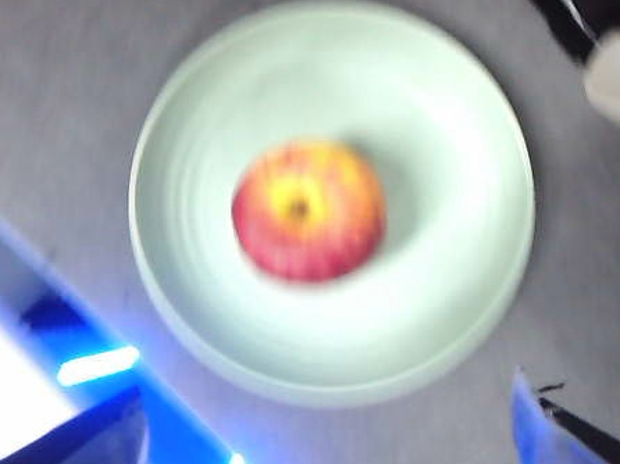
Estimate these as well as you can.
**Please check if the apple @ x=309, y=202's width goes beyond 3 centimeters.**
Yes

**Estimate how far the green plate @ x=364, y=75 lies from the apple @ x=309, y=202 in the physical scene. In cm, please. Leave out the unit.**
9.2

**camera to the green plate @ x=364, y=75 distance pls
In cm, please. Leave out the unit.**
32.0

